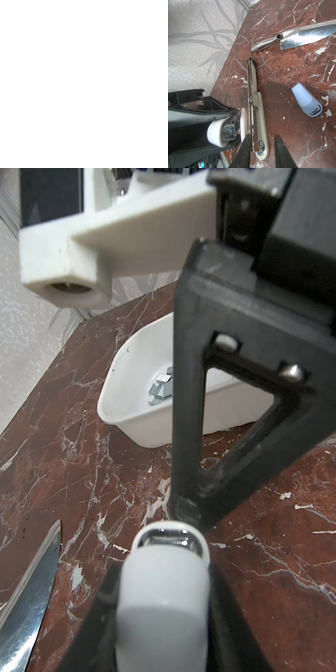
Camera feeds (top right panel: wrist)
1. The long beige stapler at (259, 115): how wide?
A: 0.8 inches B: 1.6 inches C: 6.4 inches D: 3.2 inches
B
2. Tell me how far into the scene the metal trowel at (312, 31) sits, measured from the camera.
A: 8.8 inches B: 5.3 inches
A
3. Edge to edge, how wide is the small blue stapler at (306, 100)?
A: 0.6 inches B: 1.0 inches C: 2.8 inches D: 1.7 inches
B
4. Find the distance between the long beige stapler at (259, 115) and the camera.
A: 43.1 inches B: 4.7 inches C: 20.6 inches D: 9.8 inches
D
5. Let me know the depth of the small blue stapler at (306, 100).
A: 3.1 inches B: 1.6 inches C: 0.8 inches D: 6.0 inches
D
